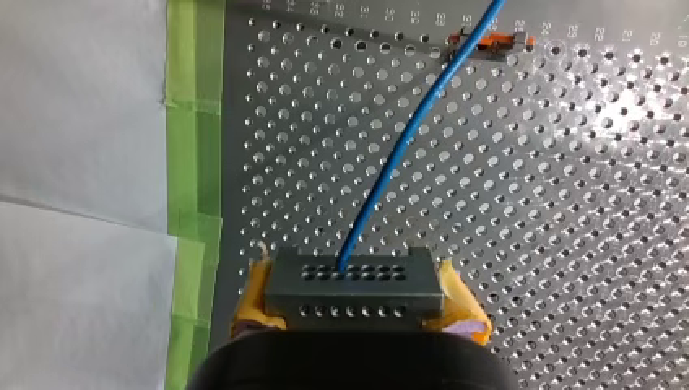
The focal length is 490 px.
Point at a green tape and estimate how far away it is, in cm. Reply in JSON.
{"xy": [197, 20], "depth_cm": 40.6}
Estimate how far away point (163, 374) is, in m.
0.503
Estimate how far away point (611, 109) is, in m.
0.385
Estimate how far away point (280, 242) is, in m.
0.447
